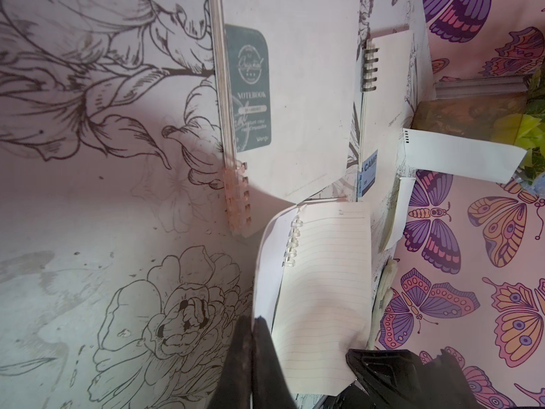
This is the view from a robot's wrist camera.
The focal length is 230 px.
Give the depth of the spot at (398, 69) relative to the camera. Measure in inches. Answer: 14.6
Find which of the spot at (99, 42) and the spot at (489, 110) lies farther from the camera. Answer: spot at (489, 110)
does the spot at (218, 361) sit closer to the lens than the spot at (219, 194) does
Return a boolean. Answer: false
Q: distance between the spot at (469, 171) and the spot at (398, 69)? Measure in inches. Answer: 11.3
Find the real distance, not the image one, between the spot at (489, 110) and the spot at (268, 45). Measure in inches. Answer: 21.4
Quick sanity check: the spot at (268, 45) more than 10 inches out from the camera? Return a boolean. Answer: false
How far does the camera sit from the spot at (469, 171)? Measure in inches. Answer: 20.2
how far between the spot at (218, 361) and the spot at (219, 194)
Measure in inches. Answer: 5.3
